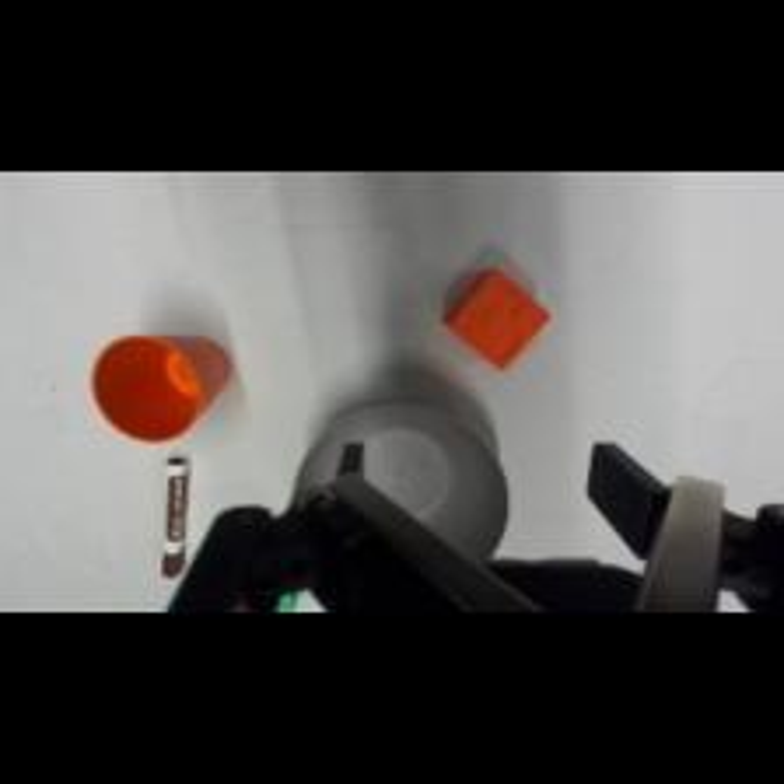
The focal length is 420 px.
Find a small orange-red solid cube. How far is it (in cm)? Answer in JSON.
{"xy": [495, 316], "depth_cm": 31.5}
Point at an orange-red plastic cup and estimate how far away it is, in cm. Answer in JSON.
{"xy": [152, 390], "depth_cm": 35.5}
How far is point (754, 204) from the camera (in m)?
0.34
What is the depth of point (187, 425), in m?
0.32
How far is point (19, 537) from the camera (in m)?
0.42
